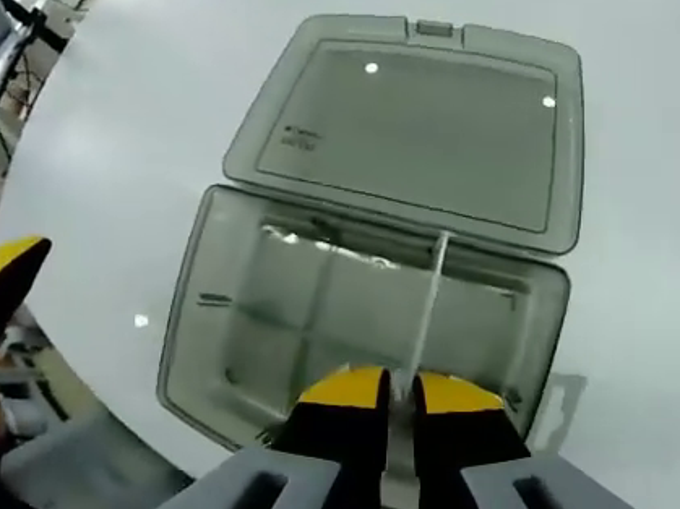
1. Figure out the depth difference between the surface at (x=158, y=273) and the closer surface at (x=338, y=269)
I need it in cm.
Around 4.1 cm, I think.
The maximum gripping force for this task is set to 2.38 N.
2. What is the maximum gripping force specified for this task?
2.38 N
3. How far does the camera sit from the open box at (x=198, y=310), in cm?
Somewhere near 16.5 cm.
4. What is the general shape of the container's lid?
The lid is roughly rectangular with rounded corners.
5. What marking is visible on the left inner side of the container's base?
Short, dark parallel lines
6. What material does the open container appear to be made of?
The container appears to be made of translucent plastic.
